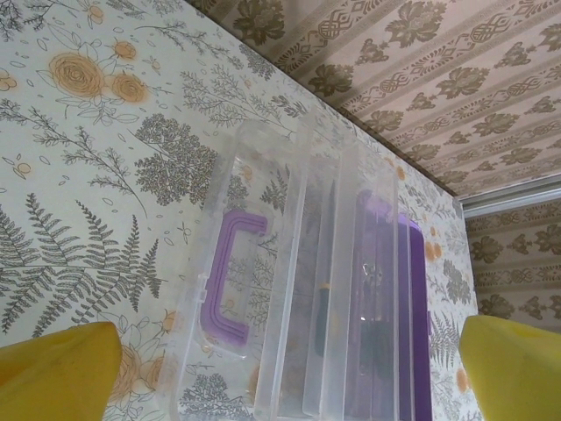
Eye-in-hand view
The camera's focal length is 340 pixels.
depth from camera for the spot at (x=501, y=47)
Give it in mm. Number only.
450

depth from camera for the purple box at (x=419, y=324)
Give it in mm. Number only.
424

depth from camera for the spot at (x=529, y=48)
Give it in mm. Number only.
449

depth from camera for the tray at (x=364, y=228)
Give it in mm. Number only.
328

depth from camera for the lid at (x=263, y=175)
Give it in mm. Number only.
401

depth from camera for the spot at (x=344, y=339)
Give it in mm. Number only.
247

